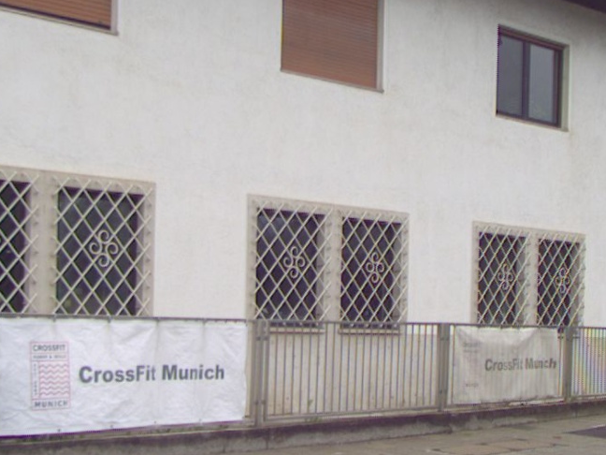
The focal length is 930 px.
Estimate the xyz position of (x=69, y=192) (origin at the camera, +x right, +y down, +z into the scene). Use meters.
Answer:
(-2.61, -0.37, 10.37)

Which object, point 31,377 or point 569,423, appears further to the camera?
point 569,423

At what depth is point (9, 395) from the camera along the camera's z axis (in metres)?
7.03

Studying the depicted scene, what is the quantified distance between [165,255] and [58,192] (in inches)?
58.2

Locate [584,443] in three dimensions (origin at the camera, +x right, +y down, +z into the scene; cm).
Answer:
(304, 225, 1003)

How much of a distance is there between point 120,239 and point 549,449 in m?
5.14

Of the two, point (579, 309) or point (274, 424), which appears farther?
point (579, 309)

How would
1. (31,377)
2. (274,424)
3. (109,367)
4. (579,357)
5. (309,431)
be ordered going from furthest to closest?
1. (579,357)
2. (274,424)
3. (309,431)
4. (109,367)
5. (31,377)

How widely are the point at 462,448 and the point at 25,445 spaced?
4329 mm

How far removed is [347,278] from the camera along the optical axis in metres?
13.2

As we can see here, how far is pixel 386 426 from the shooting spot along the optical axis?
9873mm

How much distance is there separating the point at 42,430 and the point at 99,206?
4.14 metres

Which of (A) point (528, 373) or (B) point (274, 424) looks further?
(A) point (528, 373)

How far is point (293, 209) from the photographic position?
1245cm

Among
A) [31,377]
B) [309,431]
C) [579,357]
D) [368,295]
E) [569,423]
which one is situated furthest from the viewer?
[579,357]

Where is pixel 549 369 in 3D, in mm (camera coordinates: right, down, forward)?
(3254, 1809, 12351)

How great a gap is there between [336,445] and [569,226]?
8091 millimetres

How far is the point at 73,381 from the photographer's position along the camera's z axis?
7.38 meters

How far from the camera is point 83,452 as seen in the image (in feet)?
24.1

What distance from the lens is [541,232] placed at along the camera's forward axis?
15.2 meters

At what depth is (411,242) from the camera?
44.3ft

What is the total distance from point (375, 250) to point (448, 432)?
3294 millimetres

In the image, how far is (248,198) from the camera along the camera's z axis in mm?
11857
